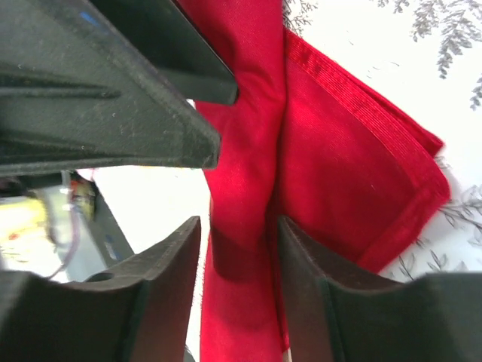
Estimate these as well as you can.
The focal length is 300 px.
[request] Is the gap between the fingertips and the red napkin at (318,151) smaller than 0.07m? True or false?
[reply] true
